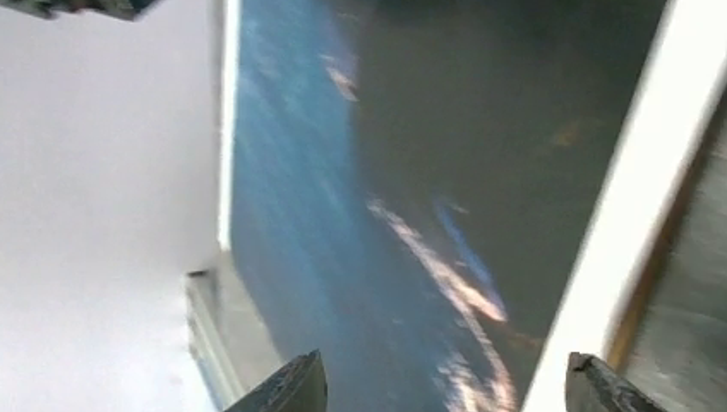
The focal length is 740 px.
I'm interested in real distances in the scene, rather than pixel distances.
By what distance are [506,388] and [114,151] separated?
421 millimetres

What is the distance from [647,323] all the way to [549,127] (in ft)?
0.161

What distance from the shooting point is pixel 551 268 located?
6.75 inches

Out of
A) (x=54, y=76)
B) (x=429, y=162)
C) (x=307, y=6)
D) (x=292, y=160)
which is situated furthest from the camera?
(x=54, y=76)

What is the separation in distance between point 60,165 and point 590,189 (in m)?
0.460

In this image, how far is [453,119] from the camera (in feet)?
0.673

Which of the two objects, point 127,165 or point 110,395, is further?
point 110,395

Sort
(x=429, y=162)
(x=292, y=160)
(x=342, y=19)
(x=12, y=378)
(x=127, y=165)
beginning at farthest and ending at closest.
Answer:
(x=12, y=378), (x=127, y=165), (x=292, y=160), (x=342, y=19), (x=429, y=162)

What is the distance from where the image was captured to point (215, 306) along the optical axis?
1.807 feet

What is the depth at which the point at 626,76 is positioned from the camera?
0.144 metres

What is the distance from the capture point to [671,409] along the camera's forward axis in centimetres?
14.3

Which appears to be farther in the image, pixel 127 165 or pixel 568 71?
pixel 127 165

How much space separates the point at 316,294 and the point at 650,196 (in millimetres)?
206

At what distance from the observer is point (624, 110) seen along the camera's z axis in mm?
145

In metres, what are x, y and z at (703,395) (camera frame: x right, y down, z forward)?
(0.066, 0.037, 0.135)

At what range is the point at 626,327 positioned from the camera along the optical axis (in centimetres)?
15.2

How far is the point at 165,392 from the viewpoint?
666 mm

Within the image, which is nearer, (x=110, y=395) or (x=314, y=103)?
(x=314, y=103)

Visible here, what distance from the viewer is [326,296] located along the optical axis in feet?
1.034

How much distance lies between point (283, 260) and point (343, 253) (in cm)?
8.1

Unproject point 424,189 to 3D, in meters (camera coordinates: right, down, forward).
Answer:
(0.019, -0.005, 0.225)

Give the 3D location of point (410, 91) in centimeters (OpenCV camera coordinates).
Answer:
(1.5, -3.4, 22.7)

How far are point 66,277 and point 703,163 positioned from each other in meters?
0.535
